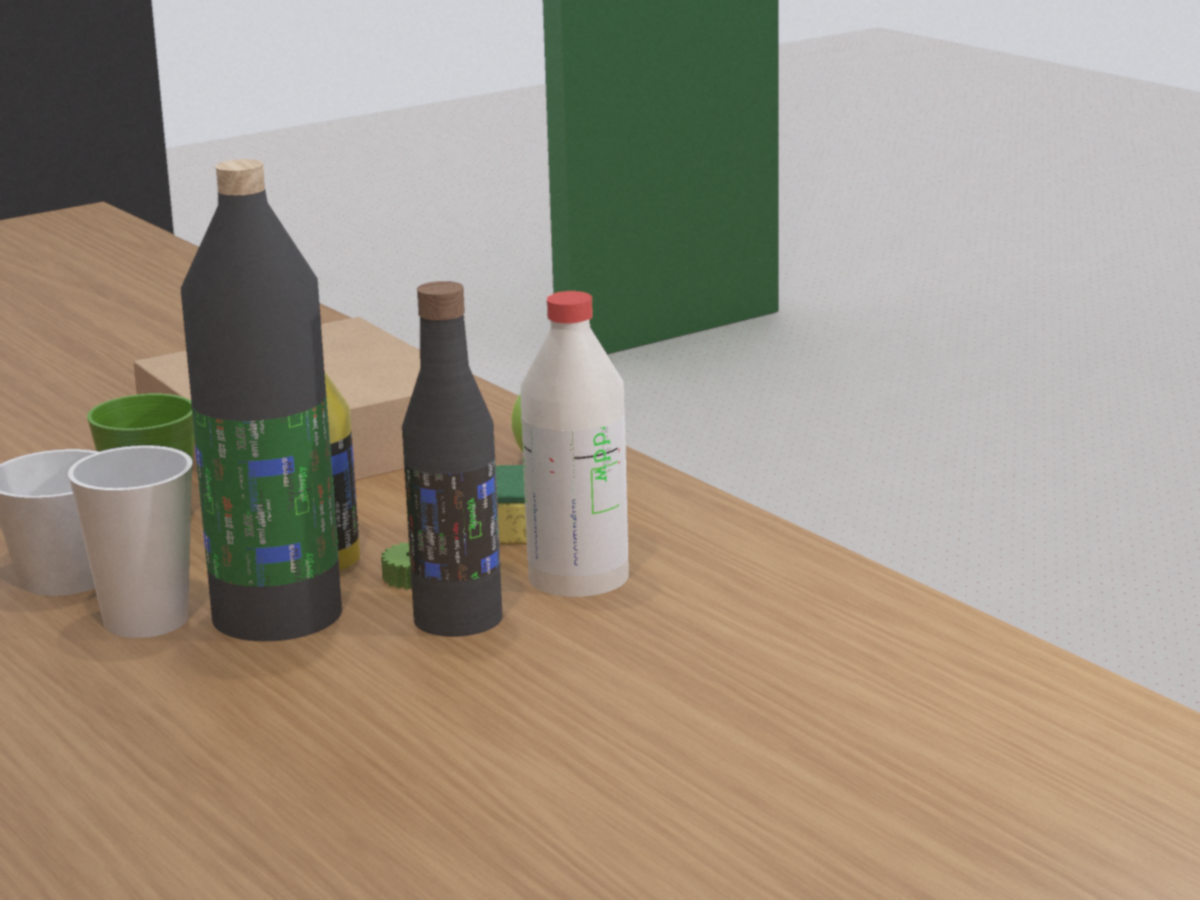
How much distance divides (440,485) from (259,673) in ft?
0.548

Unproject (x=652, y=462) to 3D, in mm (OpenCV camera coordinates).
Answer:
(41, 10, 1836)

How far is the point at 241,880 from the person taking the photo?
1.264 m

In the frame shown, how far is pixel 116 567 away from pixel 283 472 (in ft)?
0.432

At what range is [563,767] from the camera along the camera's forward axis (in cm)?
137.3

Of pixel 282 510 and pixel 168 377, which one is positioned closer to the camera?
pixel 282 510

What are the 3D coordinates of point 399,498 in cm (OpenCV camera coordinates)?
(-15.2, 3.7, 178.0)

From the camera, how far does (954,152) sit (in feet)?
20.355

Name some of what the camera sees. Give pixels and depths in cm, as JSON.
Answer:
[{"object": "bottle", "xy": [574, 458], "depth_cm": 156.5}]

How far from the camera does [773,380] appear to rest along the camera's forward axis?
4.516 m

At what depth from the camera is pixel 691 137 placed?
465.9cm

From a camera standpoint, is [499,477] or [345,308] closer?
[499,477]

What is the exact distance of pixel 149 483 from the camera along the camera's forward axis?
62.45 inches

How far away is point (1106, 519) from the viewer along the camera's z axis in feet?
12.531

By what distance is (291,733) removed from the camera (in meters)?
1.423

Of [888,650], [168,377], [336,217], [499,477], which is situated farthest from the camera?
[336,217]

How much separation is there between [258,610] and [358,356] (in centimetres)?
41.8

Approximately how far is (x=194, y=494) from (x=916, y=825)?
720 mm
